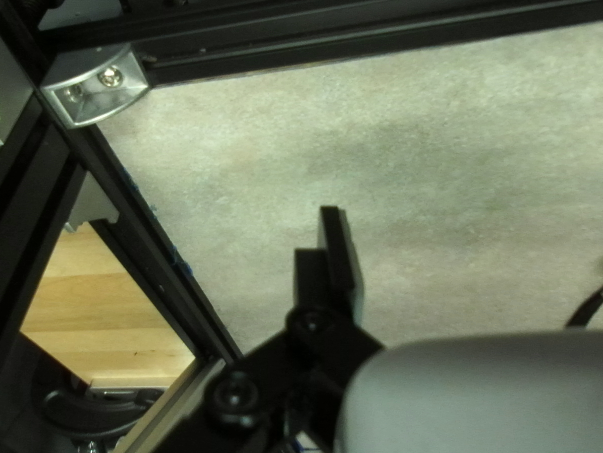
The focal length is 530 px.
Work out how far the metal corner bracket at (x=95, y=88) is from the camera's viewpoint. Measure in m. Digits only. 0.196
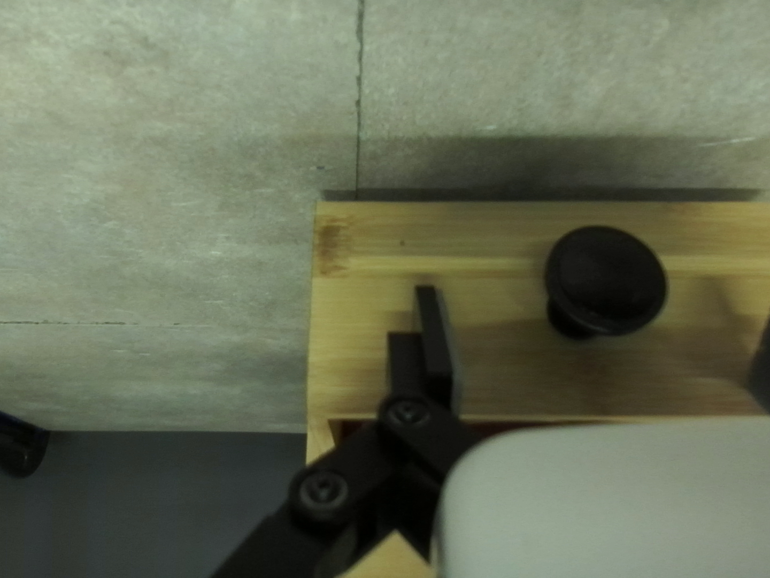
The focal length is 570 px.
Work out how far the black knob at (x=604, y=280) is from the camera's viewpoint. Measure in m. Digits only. 0.158
